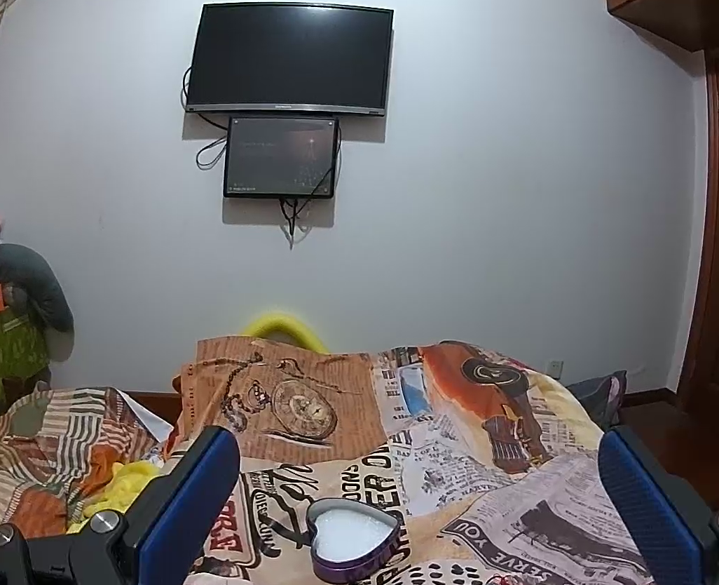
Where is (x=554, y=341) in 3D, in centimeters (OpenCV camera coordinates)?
(88.0, 21.9, 180.2)

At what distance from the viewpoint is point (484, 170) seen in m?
1.612

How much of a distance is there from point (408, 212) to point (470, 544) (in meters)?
1.369

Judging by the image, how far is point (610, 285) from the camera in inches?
70.36

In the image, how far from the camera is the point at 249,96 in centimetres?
138.8

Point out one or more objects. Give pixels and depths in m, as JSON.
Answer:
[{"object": "open purple heart-shaped tin", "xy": [352, 540], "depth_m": 0.394}]

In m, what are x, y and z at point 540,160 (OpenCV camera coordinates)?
(0.742, -0.563, 1.630)

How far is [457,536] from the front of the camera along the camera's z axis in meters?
0.373

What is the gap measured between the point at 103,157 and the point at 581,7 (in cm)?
218.6

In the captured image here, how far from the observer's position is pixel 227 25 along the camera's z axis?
4.337ft

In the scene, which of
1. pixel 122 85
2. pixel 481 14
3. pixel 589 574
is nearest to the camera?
pixel 589 574

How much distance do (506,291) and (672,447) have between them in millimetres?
1131

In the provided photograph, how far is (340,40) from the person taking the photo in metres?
1.387

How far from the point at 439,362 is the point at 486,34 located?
1382 mm

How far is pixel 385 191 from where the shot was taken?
158.2 centimetres

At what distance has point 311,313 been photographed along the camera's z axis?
1.638 meters

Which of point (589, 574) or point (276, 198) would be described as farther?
point (276, 198)

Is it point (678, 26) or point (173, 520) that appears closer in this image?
point (173, 520)
